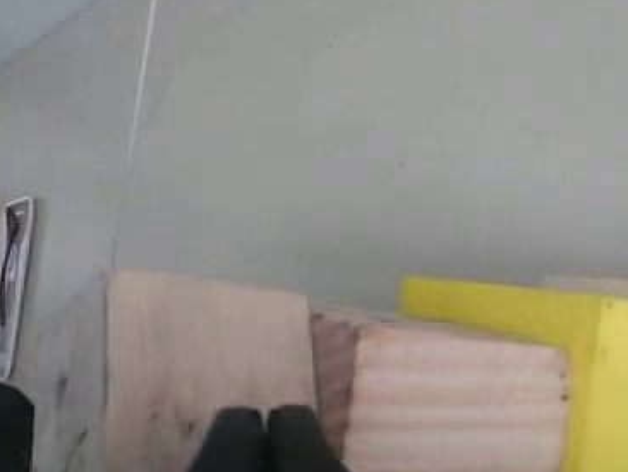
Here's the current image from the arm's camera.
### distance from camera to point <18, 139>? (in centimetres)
Roughly 132.4 centimetres from the viewpoint.

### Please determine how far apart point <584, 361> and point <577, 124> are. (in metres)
I get 0.216 metres.

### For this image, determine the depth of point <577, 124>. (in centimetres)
Around 36.2 centimetres.

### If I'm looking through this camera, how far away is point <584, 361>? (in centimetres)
Around 16.6 centimetres.

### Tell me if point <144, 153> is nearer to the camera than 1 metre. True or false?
True.

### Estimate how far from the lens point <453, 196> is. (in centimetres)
Roughly 41.8 centimetres from the viewpoint.

